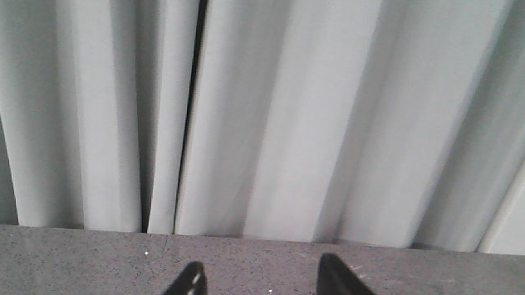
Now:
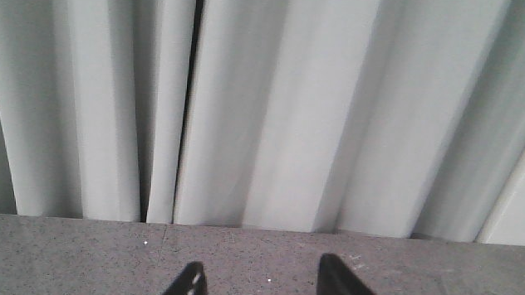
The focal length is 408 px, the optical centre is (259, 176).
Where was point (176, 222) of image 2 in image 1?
[177, 233]
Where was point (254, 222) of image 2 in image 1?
[255, 232]
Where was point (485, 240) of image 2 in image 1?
[486, 250]
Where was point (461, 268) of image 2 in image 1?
[462, 278]
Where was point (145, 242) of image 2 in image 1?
[146, 252]
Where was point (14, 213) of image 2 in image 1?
[16, 224]
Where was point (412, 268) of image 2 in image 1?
[413, 279]
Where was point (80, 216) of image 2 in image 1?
[82, 227]
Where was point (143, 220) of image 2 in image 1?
[144, 231]
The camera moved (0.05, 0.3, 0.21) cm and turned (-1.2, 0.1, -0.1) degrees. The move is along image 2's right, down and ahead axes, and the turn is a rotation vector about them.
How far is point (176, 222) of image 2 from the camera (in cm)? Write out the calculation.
Match in image 1: (177, 233)
Lens distortion: small
With the camera's turn undone = (177, 233) rotated by (1.2, -0.1, 0.1) degrees = (176, 224)
Disparity in y = 224 - 222 = 2 px, too small to triangulate
Depth ≈ 67.7 cm
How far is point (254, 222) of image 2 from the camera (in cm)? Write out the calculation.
Match in image 1: (255, 232)
Lens distortion: small
With the camera's turn undone = (255, 232) rotated by (1.2, -0.1, 0.1) degrees = (254, 223)
Disparity in y = 223 - 222 = 1 px, too small to triangulate
Depth ≈ 72.6 cm
